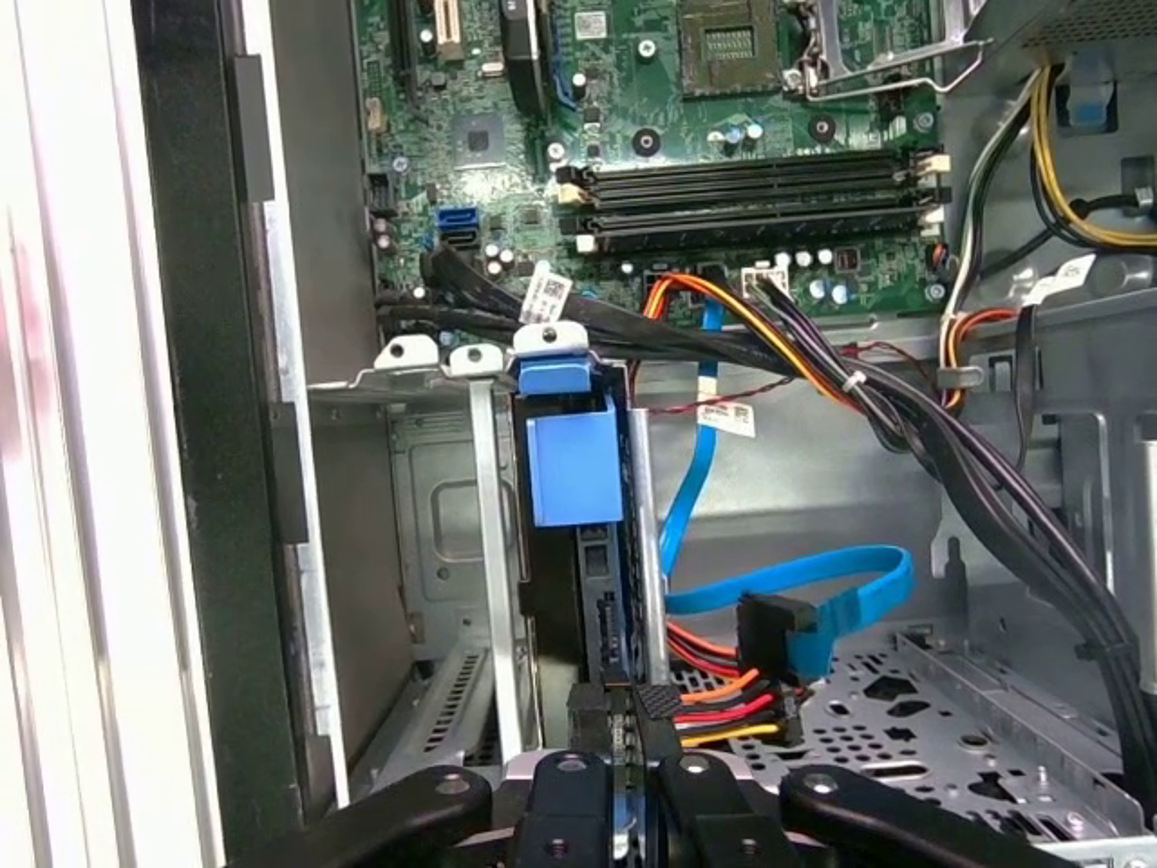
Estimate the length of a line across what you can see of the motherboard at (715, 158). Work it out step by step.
Physical size ≈ 23.8 cm
Edges: (366, 158), (940, 158)
Apparent size = 940 − 366 = 574 px
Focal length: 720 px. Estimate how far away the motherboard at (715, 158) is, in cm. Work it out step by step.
Distance = focal length × physical size ÷ apparent size = 720 × 23.8 ÷ 574 = 29.9 cm
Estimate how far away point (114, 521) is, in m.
0.33
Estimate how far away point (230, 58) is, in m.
0.15
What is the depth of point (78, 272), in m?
0.33
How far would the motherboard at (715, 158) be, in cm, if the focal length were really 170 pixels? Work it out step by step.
Distance = focal length × physical size ÷ apparent size = 170 × 23.8 ÷ 574 = 7.0 cm
